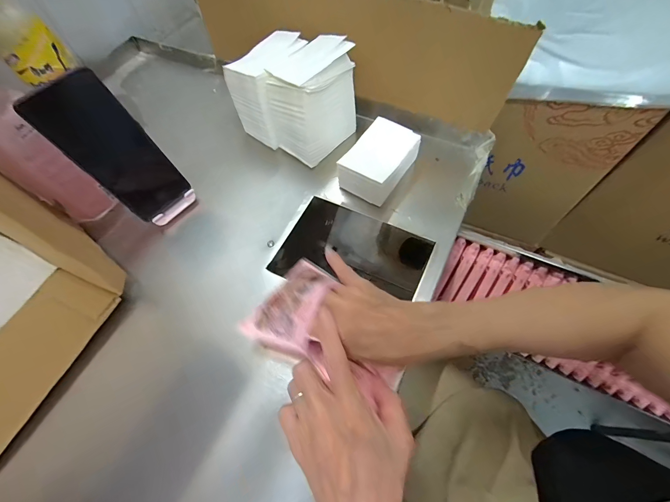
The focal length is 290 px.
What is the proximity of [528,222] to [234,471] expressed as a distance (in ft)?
2.977

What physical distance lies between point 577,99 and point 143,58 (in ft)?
2.515

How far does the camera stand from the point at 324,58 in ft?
1.167

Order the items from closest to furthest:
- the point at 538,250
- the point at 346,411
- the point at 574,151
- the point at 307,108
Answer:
the point at 346,411 → the point at 307,108 → the point at 574,151 → the point at 538,250

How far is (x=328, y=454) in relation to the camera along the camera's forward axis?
223mm

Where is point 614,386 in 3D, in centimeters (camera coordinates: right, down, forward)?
(33.8, 16.3, 35.5)

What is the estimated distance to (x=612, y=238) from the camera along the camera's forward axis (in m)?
0.584

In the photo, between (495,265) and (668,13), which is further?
(668,13)

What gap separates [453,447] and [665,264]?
54.4 cm

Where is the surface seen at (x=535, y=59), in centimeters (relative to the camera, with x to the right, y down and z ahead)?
(28.9, -27.5, 42.0)

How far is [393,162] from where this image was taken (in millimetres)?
372

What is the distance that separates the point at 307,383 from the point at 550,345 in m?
0.227

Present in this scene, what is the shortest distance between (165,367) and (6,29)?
0.633 m

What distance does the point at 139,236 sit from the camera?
1.331 feet

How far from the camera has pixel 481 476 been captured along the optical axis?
366mm

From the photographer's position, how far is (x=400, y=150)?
1.246 feet

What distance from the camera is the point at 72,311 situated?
37.9cm

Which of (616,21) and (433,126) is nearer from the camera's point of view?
(433,126)

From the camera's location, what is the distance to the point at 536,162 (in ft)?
1.699

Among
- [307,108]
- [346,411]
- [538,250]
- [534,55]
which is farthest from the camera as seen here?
[538,250]

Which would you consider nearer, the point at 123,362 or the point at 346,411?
the point at 346,411

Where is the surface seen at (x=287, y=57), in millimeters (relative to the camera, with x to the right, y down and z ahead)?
(-60, -243, 368)

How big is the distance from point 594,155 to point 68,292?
78.4 cm
